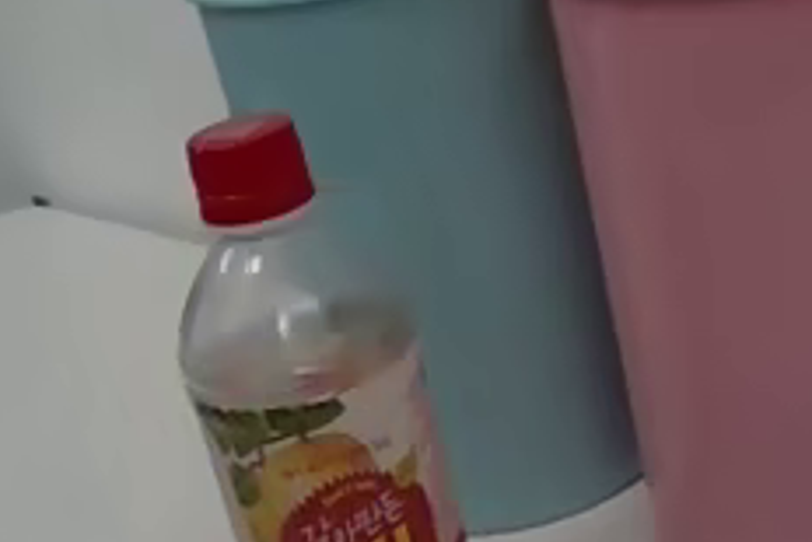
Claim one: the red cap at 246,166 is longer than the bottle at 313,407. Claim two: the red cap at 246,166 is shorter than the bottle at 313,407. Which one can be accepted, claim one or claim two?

claim two

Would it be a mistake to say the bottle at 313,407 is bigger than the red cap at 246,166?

no

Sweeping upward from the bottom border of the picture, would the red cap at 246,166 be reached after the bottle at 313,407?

yes

